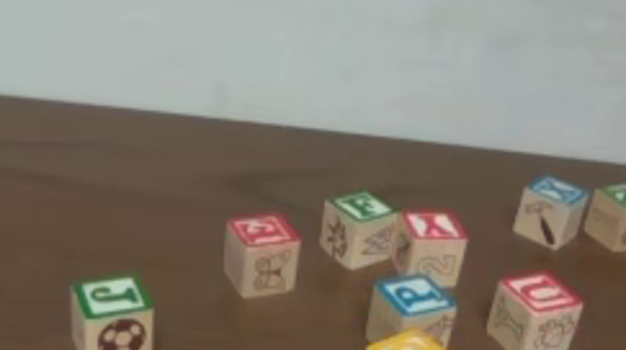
**From this photo, how wide is the picture block at pixel column 261, row 240, in cm?**
Around 3.7 cm.

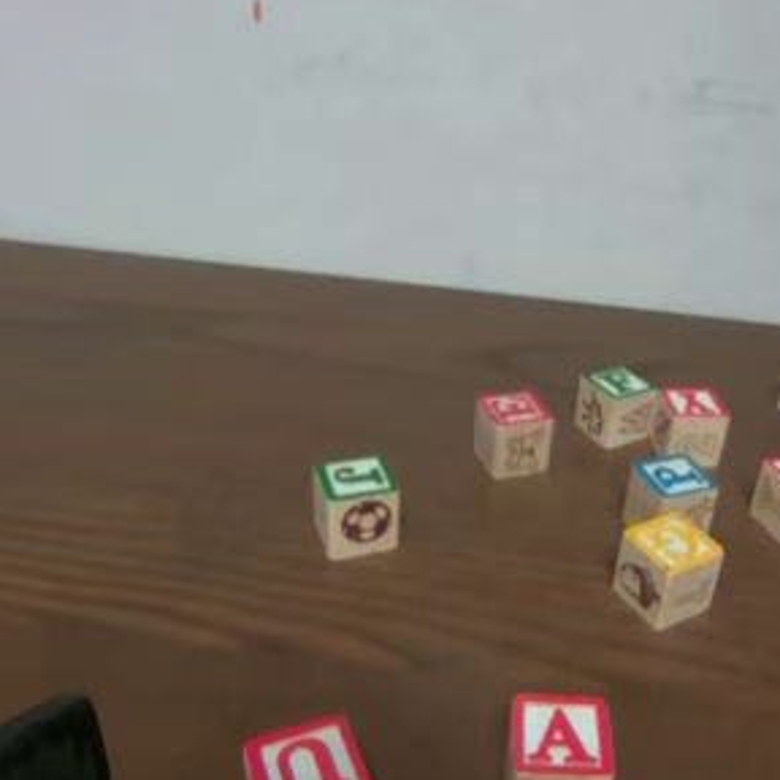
**From this photo, how wide is the cube at pixel column 670, row 556, in cm?**
Around 4.7 cm.

